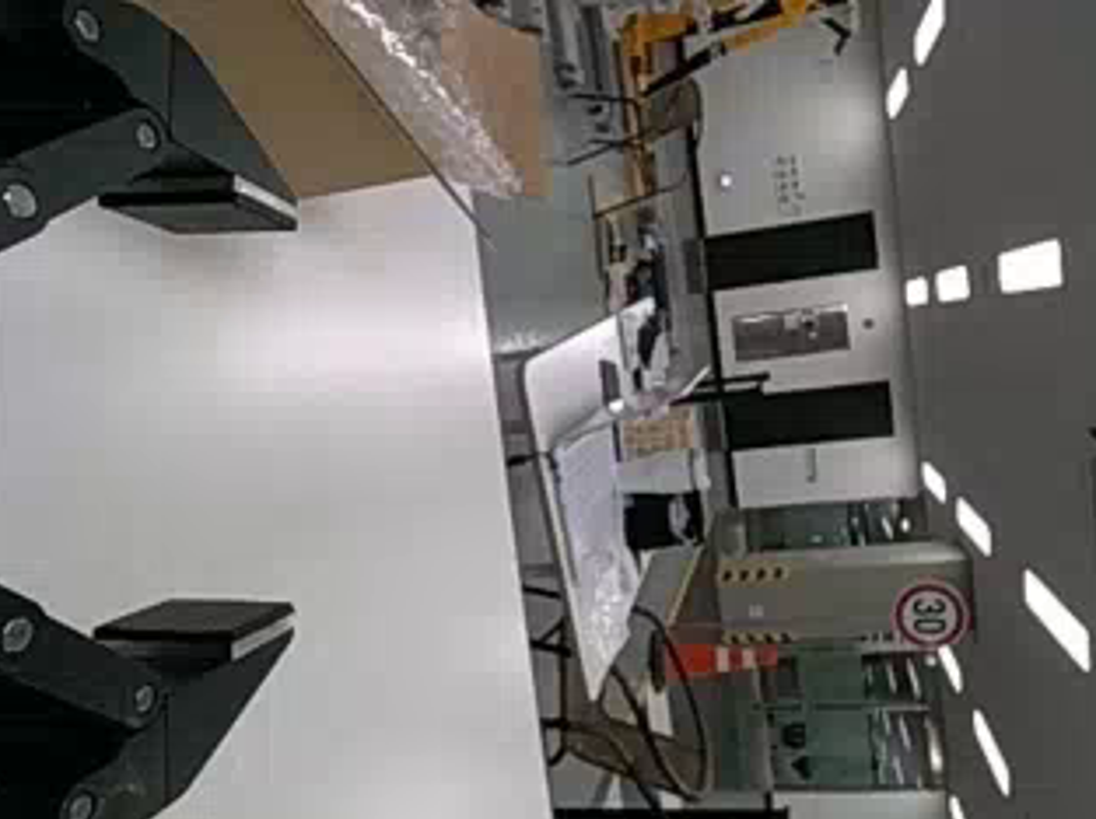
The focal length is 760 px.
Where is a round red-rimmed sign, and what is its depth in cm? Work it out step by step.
Location: (929, 614)
Edge pixels: (894, 614), (968, 614)
Apparent size = 968 - 894 = 74 px
Physical size ~ 44.6 cm
Distance from the camera = focal length * physical size / apparent size = 760 * 44.6 / 74 = 458.1 cm
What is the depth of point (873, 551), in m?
8.303
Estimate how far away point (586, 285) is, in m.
4.338
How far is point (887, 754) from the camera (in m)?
10.552
